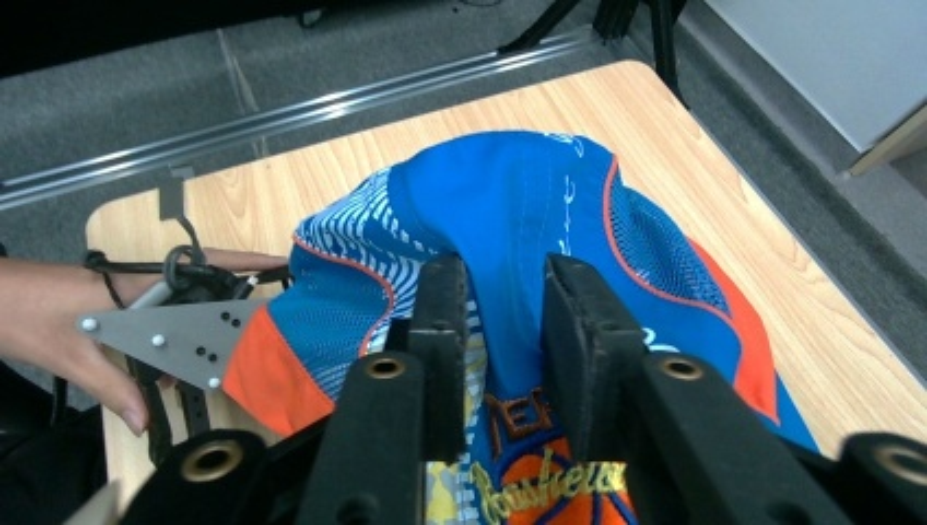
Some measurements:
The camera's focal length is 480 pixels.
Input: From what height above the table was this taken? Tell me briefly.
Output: The lens's height over the table is 36.6 cm.
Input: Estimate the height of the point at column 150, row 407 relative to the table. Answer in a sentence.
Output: Relative to the table, the height of the point at column 150, row 407 is 7.6 cm.
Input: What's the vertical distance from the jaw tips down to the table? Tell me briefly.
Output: The fingertips are 26.5 cm off the table.
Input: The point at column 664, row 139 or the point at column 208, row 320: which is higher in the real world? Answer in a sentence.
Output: The one that's higher is the point at column 208, row 320.
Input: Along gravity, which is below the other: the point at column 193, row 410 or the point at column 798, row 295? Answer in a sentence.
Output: Of the point at column 193, row 410 and the point at column 798, row 295, the point at column 798, row 295 is lower.
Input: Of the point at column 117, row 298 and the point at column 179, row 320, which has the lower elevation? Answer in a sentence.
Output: The one that's lower is the point at column 117, row 298.
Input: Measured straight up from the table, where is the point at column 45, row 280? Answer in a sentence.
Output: The point at column 45, row 280 is 10.4 cm above the table.
